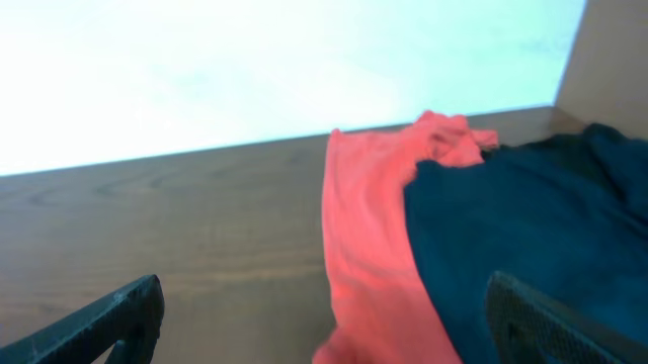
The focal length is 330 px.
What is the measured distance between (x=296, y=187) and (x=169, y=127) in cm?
28.8

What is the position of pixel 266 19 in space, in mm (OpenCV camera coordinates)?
(-89, -263, 534)

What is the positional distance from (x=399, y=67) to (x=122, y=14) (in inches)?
18.37

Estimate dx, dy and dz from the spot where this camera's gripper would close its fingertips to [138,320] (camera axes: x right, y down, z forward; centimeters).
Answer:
(-4.7, 0.1, -1.0)

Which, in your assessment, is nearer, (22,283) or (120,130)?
(22,283)

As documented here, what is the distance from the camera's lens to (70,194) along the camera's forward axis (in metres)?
0.554

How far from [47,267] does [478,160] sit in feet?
2.053

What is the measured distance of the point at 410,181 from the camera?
1.529 feet

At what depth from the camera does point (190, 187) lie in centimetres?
54.2

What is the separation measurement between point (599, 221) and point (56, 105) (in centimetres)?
82.9

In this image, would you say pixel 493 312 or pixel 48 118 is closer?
pixel 493 312

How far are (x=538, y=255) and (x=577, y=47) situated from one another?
495 mm

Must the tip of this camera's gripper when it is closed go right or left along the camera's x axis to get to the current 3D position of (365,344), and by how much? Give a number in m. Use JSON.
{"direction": "right", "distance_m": 0.038}

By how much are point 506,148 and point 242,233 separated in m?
0.431

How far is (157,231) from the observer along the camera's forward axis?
45.6 cm

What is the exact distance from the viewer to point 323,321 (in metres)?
0.323

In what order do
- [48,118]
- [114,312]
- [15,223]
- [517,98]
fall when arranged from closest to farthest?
[114,312] → [15,223] → [48,118] → [517,98]

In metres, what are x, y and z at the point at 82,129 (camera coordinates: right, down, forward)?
(-0.441, -0.094, 0.601)

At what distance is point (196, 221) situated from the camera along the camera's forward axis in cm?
46.6

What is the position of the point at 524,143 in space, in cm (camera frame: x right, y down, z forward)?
(35.4, -6.5, 56.7)

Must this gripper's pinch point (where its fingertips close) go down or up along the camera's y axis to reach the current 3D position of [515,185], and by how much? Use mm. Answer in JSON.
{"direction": "up", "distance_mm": 28}

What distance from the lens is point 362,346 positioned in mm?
283

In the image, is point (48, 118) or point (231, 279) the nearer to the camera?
point (231, 279)

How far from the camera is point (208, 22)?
52.7cm

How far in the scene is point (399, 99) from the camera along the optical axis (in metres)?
0.635

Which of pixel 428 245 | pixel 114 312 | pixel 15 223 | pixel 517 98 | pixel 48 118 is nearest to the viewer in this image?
pixel 114 312

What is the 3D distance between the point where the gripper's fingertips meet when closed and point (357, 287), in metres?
0.261
